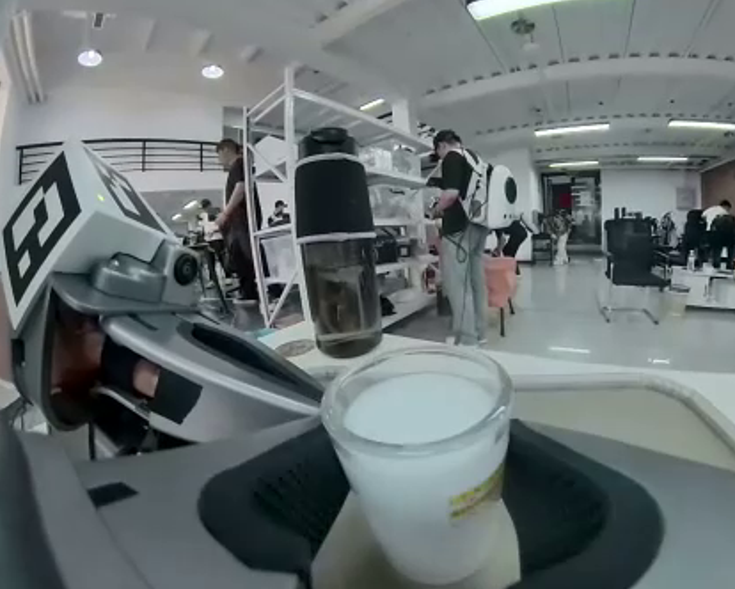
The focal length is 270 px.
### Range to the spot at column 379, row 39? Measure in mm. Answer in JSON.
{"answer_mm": 2197}

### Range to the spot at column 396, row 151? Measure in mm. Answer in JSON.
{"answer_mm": 2385}

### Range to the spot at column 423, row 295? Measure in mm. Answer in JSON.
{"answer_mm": 3130}

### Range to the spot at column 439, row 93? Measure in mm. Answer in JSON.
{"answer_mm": 3204}

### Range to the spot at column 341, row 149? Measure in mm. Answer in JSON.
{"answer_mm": 271}

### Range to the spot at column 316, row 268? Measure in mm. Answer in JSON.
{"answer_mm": 297}

